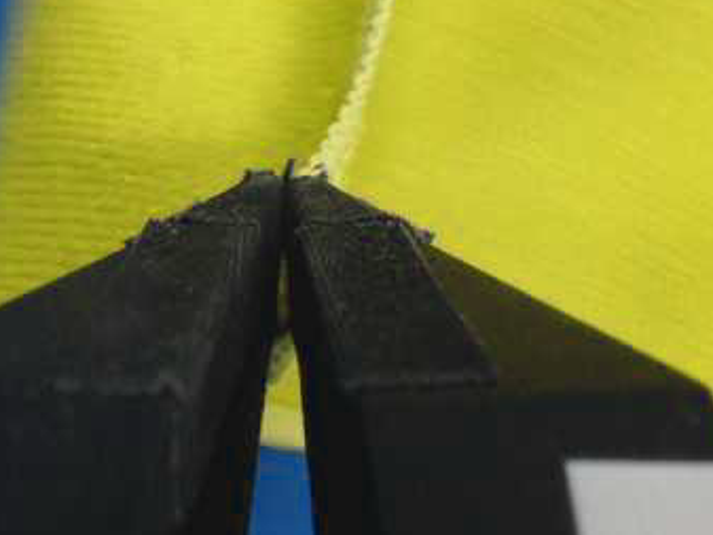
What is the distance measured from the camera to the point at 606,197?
19.4 cm

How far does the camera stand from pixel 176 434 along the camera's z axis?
0.266 ft

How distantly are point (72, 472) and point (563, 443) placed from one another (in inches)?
1.10

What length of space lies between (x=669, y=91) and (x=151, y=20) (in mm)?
76

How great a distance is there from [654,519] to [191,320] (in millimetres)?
39

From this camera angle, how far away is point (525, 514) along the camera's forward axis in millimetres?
75

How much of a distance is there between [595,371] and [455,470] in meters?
0.019

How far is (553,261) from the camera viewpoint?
19.2 cm

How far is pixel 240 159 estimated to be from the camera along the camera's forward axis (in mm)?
180

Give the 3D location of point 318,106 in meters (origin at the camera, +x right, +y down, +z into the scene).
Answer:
(-0.005, -0.022, 0.185)

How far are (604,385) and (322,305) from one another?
0.099 ft

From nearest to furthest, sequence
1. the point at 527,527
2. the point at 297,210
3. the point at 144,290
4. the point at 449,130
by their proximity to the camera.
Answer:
the point at 527,527
the point at 144,290
the point at 297,210
the point at 449,130

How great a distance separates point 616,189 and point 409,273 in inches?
3.24

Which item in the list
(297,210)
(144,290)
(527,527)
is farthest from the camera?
(297,210)

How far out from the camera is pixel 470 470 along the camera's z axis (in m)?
0.078

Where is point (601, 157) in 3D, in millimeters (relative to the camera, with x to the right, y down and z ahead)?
(35, -16, 196)

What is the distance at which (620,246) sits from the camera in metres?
0.193

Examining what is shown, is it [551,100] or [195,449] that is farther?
[551,100]

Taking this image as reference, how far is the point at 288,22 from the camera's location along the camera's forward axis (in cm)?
18.7

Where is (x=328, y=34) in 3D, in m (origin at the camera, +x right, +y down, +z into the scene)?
(-0.004, -0.033, 0.188)

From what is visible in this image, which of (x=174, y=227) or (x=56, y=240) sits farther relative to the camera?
(x=56, y=240)

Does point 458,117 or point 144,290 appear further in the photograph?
point 458,117

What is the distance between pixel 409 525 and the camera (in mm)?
75
